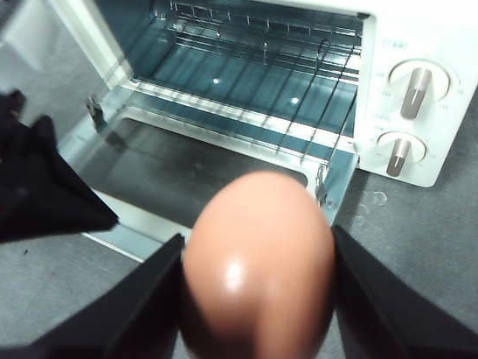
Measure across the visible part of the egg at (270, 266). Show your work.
Physical size ≈ 3.8 cm
Edge pixels: (182, 262), (333, 269)
Size in pixels = √((333 − 182)² + (269 − 262)²) = 151 px
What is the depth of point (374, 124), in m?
0.306
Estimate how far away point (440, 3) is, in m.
0.215
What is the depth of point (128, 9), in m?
0.412
